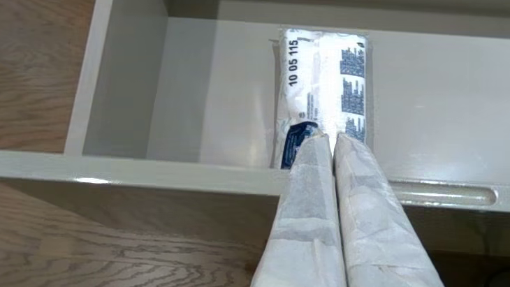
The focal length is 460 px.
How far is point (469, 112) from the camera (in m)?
0.549
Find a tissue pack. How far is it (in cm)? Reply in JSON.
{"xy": [321, 82], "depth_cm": 50.9}
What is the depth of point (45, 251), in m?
0.898
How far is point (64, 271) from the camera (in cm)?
88.8
